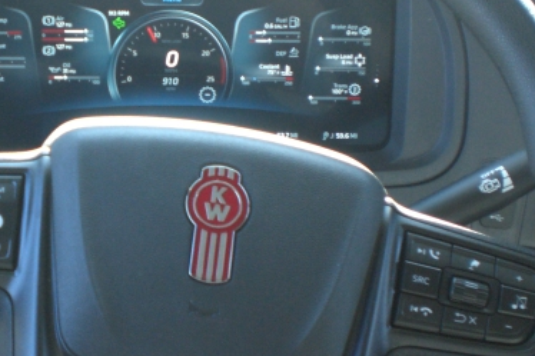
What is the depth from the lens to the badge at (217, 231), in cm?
57.0
